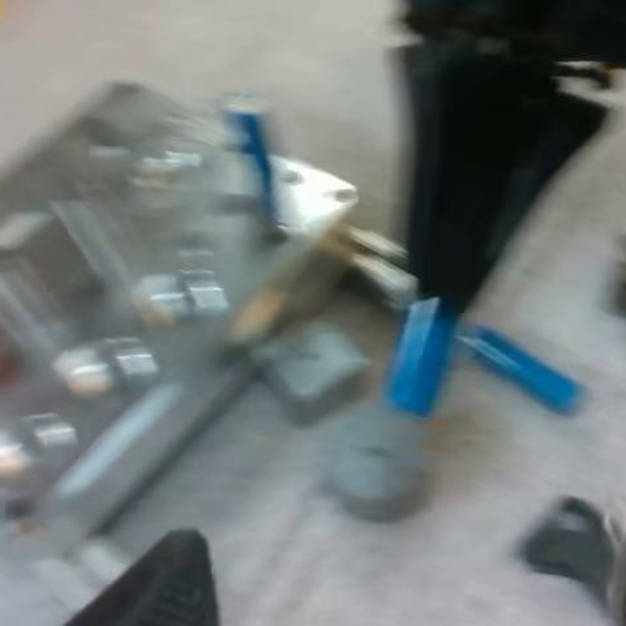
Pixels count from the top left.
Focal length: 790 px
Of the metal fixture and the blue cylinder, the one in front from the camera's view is the blue cylinder.
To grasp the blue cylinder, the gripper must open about 0.6in.
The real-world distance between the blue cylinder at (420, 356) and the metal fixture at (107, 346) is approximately 7.9in.
